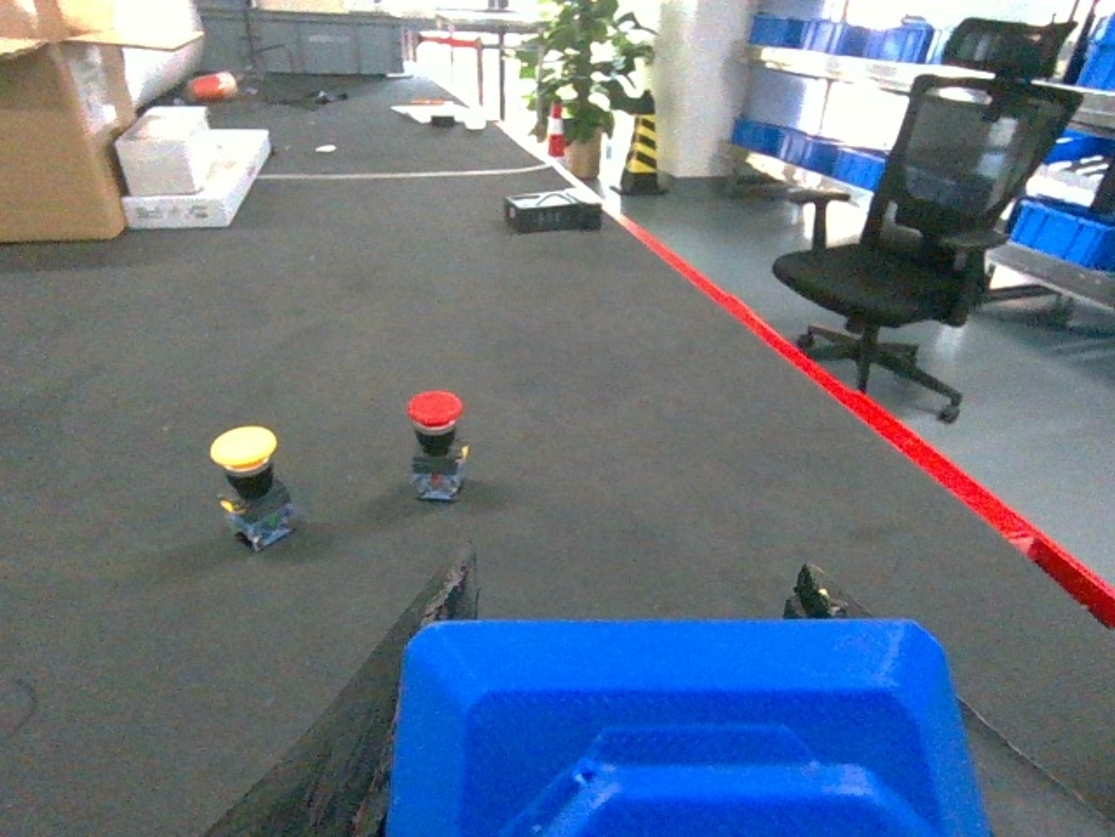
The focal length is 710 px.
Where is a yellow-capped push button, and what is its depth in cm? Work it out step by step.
Location: (241, 452)
Opposite edges: (211, 449), (274, 449)
Size in pixels = 274 - 211 = 63 px
Real size ≈ 3.9 cm
Depth = focal length · real size / size in pixels = 710 · 3.9 / 63 = 44.0 cm
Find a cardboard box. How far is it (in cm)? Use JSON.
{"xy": [241, 149], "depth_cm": 133.9}
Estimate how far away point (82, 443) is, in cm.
58.2
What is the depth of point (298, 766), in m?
0.06
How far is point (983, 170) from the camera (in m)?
2.11
